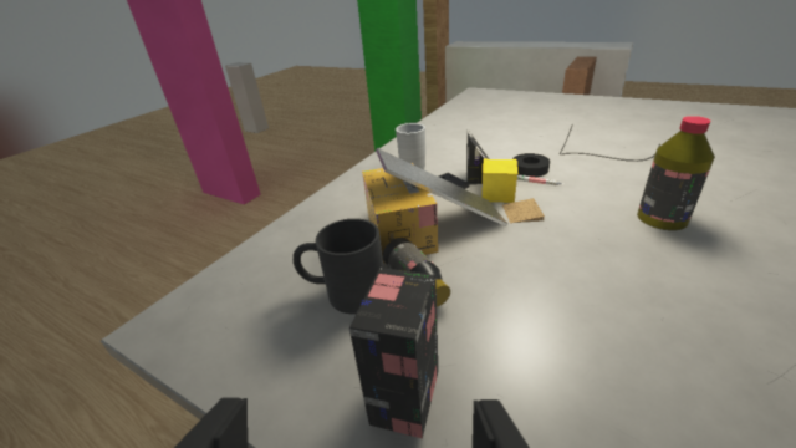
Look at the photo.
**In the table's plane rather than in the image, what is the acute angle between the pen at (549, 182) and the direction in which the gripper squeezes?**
about 26 deg

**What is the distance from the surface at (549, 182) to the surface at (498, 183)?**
about 4.5 inches

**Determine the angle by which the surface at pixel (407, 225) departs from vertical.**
about 0 deg

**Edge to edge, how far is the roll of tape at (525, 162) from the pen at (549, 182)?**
about 0.5 inches

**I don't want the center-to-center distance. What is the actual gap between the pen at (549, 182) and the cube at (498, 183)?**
about 1.0 inches

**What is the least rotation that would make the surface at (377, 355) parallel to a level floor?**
about 90 deg

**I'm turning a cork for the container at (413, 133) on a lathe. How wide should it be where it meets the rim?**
about 1.9 inches

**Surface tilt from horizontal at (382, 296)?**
about 0 deg

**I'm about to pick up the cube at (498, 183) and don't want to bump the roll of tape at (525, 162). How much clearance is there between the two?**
about 1.9 inches

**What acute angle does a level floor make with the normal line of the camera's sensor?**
about 33 deg

